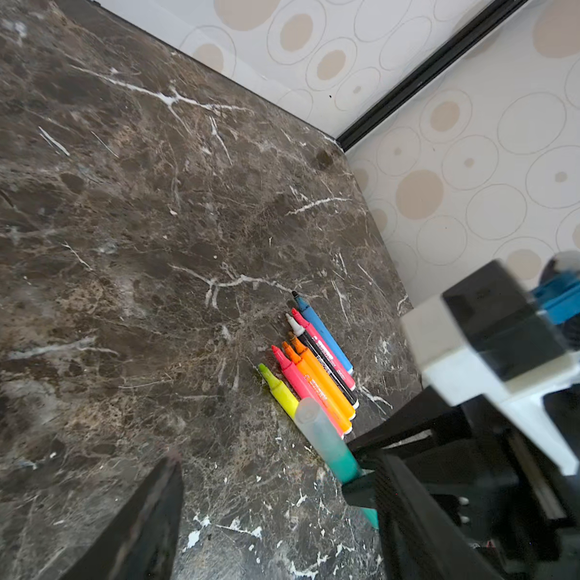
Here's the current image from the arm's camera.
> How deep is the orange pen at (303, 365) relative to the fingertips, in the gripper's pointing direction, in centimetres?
about 21.4 cm
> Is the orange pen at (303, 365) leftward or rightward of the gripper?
right
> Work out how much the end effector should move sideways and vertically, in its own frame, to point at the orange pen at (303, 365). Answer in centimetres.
2.7 cm to the right / 13.7 cm down
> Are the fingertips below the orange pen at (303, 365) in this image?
yes
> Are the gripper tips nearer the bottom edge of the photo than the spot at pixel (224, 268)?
yes
